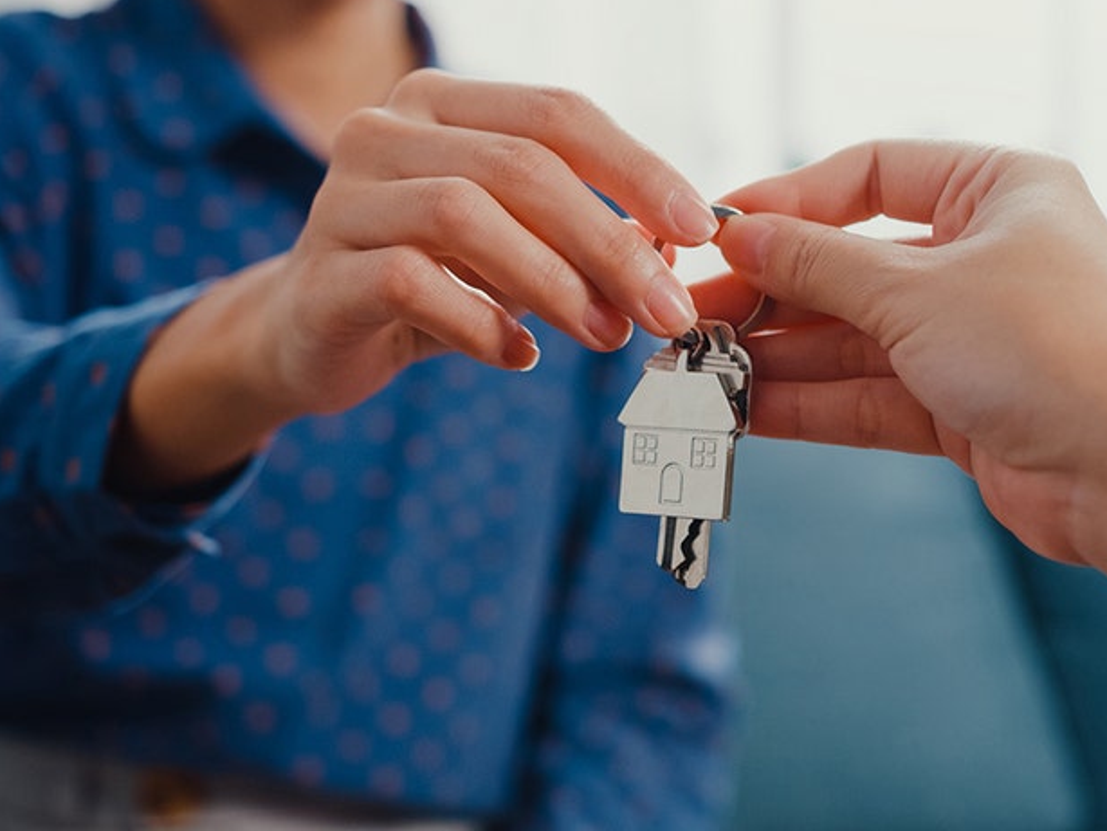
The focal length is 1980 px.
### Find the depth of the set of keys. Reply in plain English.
46.8 cm from the camera.

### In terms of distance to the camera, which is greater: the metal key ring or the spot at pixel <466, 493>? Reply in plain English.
It's the spot at pixel <466, 493>.

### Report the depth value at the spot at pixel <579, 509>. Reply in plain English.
It's 73.1 cm away.

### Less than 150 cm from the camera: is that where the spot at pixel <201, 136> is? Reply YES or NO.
YES

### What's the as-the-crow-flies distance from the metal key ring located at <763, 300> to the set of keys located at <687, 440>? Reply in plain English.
It comes to 5.2 cm.

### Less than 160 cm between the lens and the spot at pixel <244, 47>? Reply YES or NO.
YES

